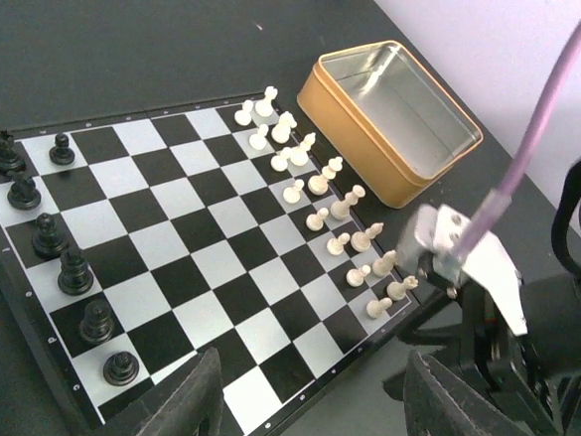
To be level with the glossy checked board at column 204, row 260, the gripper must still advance 182mm.
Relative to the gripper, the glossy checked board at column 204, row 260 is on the left.
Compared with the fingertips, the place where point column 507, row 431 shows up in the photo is lower.
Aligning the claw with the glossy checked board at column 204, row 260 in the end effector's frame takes 84mm to the left and 67mm down.
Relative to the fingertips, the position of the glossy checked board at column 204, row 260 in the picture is higher.
